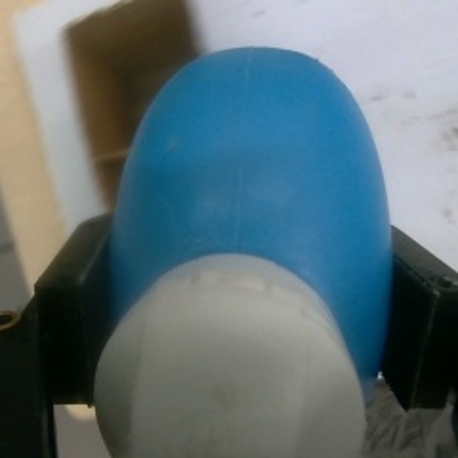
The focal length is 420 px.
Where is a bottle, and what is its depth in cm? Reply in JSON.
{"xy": [250, 252], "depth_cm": 6.8}
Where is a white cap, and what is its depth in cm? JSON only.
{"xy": [226, 376], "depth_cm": 5.4}
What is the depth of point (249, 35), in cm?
43.2
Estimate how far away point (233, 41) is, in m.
0.435
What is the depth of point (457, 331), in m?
0.071
